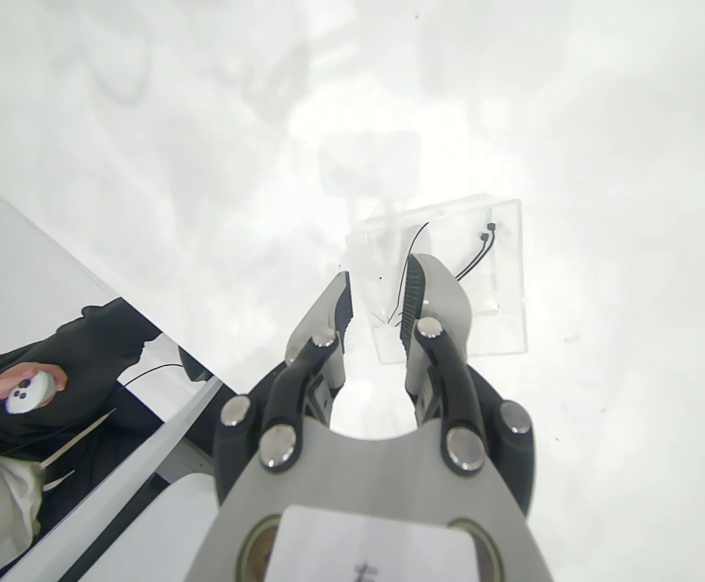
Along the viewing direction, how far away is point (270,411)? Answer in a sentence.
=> Seen from the camera, point (270,411) lies at a depth of 6.5 cm.
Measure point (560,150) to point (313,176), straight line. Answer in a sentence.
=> The distance of point (560,150) from point (313,176) is about 15.6 cm.
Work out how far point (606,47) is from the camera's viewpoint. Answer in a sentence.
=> Point (606,47) lies at roughly 12.8 cm from the camera.
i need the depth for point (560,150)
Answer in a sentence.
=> In this image, the depth of point (560,150) is roughly 14.6 cm.
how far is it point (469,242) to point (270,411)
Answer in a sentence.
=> As the crow flies, point (469,242) to point (270,411) is 15.3 cm.
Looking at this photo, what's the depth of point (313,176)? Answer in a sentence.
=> Point (313,176) appears at a camera distance of 17.3 cm.
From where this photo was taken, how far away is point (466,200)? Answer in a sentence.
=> The estimated depth of point (466,200) from the camera is 16.2 cm.
